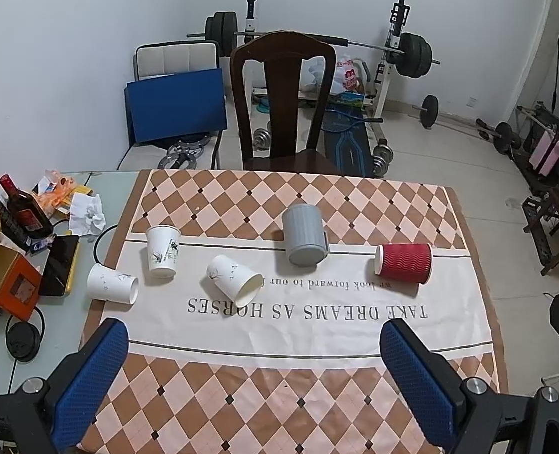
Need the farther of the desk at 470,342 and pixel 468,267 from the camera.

pixel 468,267

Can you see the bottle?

yep

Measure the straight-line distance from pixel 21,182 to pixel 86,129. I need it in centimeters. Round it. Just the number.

38

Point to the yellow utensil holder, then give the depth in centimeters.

not visible

